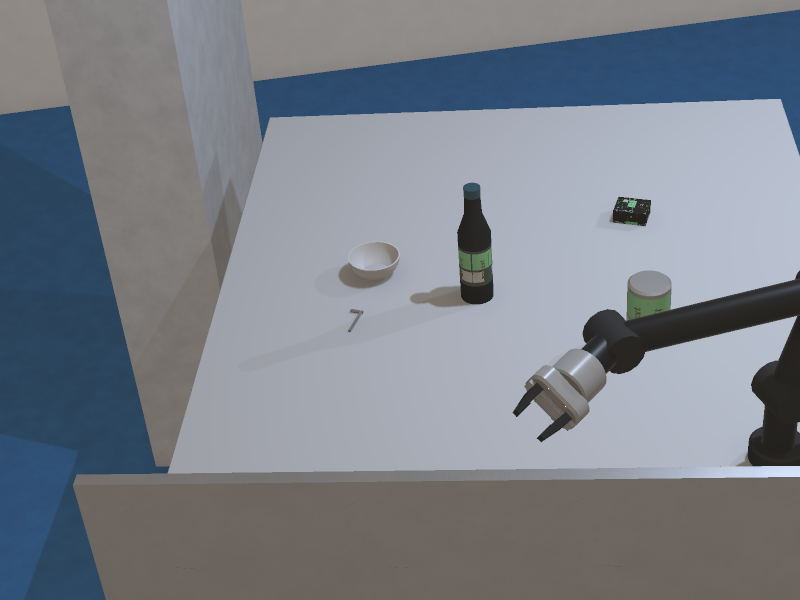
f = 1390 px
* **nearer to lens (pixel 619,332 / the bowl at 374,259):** Pixel 619,332.
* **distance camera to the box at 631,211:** 2.69 m.
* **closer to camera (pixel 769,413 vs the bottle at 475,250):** Pixel 769,413.
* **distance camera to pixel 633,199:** 2.73 m.
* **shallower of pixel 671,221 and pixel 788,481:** Pixel 788,481.
